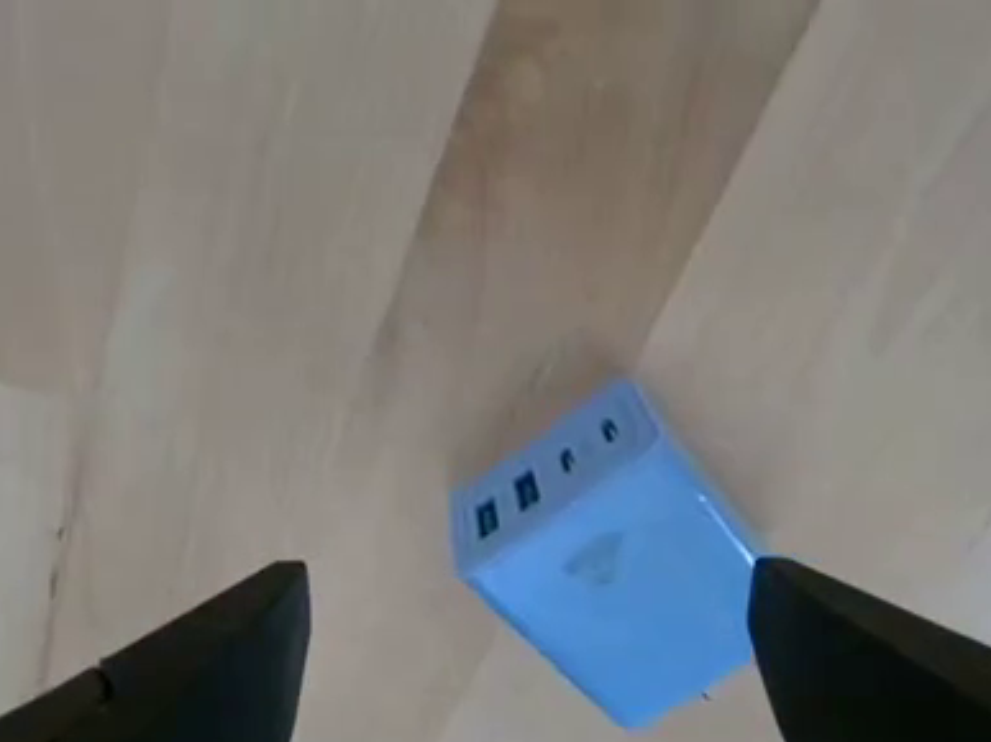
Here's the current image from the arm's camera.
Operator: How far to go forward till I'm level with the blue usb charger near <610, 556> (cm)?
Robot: 3.7
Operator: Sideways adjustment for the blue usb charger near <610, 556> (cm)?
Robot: right by 1.6
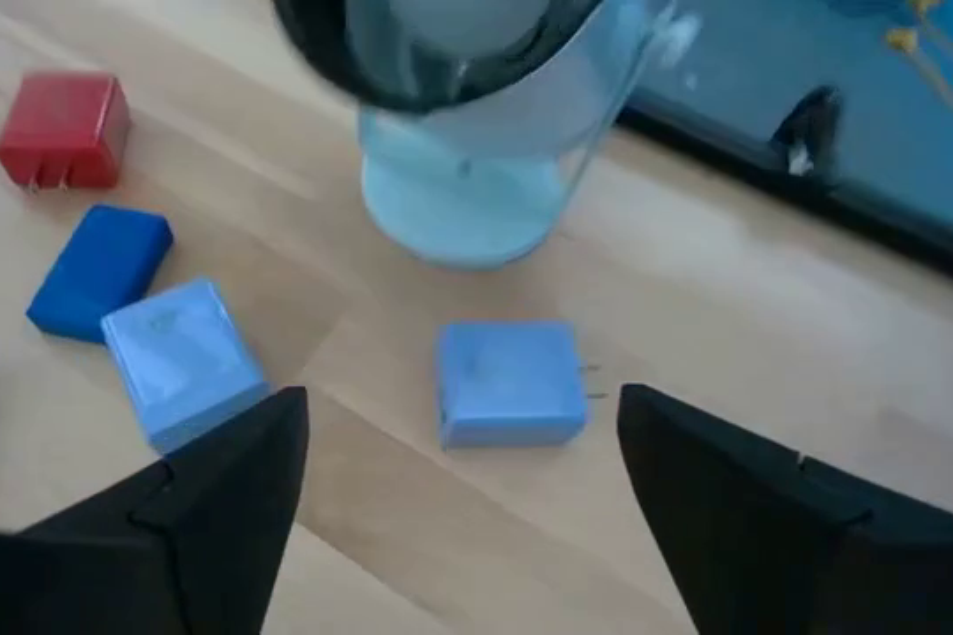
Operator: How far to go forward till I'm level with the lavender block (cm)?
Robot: 10.4
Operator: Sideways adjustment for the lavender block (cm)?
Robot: right by 2.6
